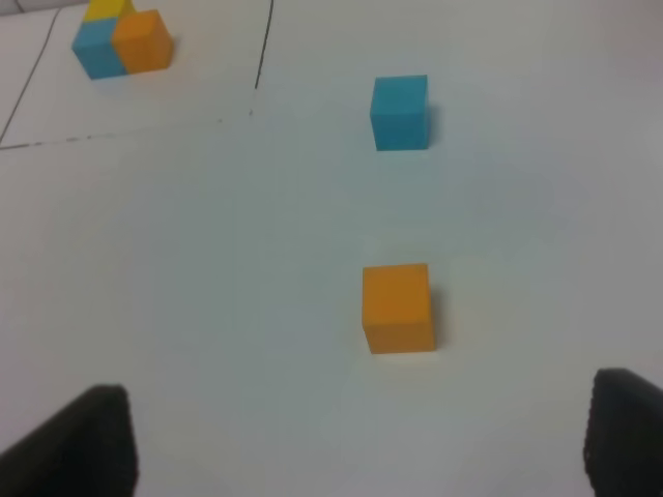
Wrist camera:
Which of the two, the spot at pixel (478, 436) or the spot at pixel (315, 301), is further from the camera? The spot at pixel (315, 301)
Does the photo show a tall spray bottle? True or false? False
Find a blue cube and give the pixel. (401, 113)
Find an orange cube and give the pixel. (399, 307)
